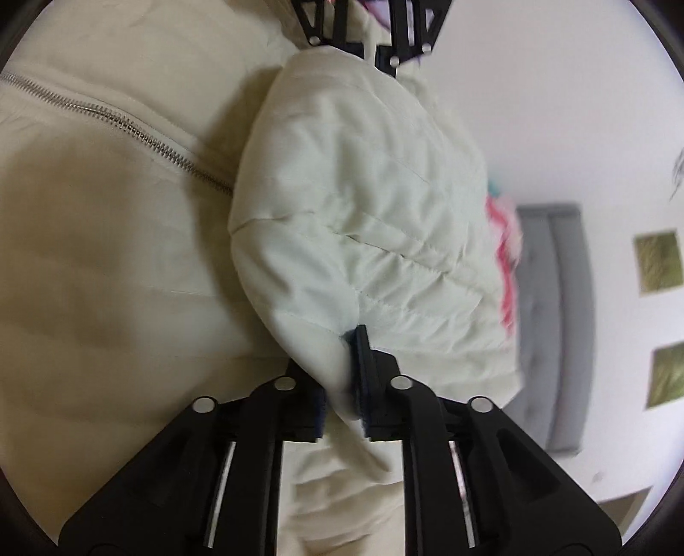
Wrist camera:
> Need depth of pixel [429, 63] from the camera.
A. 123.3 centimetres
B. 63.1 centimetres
B
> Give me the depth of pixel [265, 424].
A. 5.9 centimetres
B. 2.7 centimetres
A
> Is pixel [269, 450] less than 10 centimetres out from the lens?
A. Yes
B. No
A
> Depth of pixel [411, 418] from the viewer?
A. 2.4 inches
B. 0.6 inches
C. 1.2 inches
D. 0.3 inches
A
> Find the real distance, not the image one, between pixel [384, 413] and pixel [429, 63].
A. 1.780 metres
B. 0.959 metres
B
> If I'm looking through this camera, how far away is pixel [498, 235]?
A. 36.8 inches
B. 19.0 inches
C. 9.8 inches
A
